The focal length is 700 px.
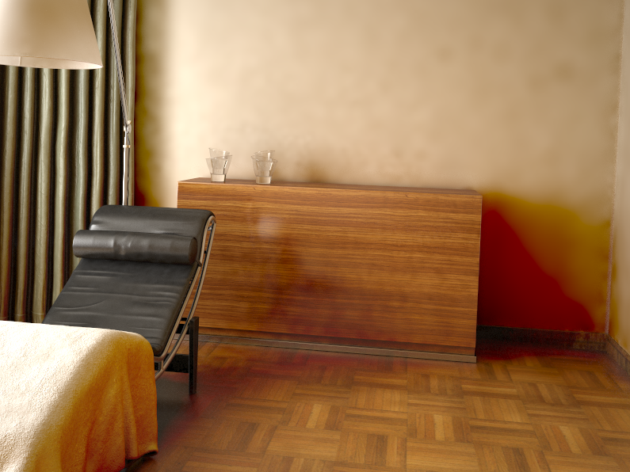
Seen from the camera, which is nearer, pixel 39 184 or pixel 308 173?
pixel 39 184

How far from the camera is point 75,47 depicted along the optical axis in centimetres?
235

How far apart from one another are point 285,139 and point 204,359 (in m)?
1.38

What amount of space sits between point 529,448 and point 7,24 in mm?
2467

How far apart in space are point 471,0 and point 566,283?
1.74 meters

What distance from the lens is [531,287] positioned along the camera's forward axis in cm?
418

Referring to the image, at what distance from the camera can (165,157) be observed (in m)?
4.36

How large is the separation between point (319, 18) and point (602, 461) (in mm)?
2758

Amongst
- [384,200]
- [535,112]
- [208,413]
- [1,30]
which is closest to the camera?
[1,30]

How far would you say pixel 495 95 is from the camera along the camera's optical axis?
4045 millimetres

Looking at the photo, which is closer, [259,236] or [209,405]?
[209,405]

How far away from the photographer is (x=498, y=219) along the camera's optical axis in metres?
4.15

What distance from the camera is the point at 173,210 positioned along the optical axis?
3.42 meters

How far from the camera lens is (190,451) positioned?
2688mm

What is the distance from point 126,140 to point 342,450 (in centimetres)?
192

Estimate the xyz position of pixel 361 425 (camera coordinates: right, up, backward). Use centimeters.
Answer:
(19, -77, -298)

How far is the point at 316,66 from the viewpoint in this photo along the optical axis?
4.16m

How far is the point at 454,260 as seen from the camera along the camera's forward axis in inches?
149

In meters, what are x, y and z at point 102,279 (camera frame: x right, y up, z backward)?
(-0.96, -0.19, -3.21)

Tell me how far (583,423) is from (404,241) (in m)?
1.23

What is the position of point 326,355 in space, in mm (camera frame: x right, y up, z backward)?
(64, -640, -3863)

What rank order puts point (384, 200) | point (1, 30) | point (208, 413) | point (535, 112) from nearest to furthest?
1. point (1, 30)
2. point (208, 413)
3. point (384, 200)
4. point (535, 112)

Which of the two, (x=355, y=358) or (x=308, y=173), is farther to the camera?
(x=308, y=173)
